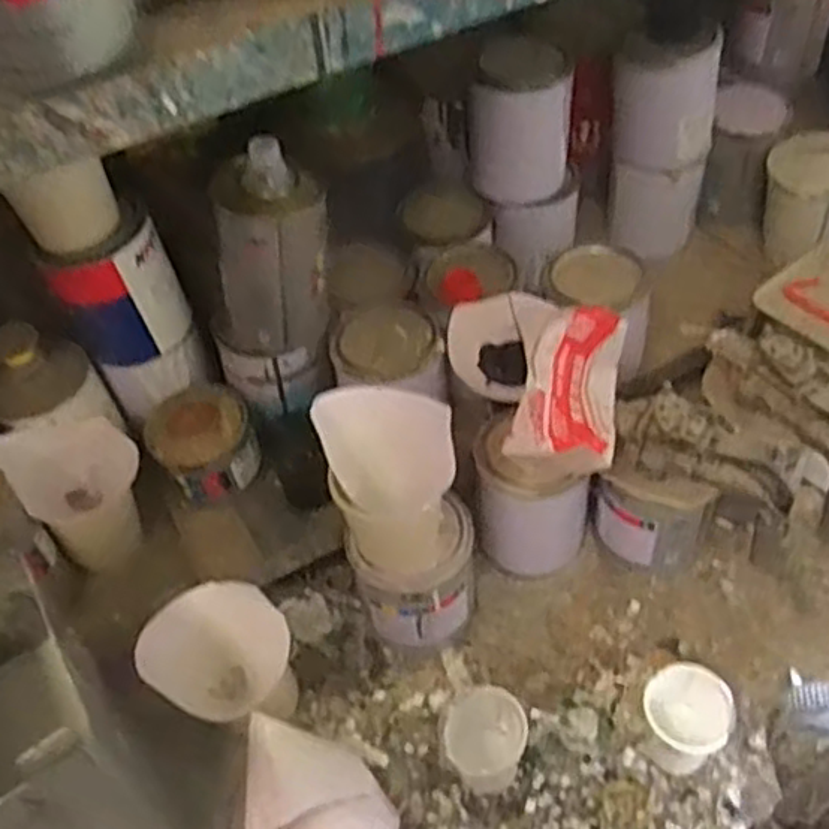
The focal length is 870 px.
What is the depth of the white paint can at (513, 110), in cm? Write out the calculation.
Endpoints: (522, 35), (512, 205)
Actual size ≈ 17.7 cm
Apparent size = √((522 − 512)² + (205 − 35)²) = 170 px
Distance from the camera = focal length × actual size ÷ apparent size = 870 × 17.7 ÷ 170 = 90.6 cm
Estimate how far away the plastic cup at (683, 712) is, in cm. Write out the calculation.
Endpoints: (687, 662), (687, 775)
Actual size ≈ 9.4 cm
Apparent size = 775 − 662 = 113 px
Distance from the camera = focal length × actual size ÷ apparent size = 870 × 9.4 ÷ 113 = 72.4 cm
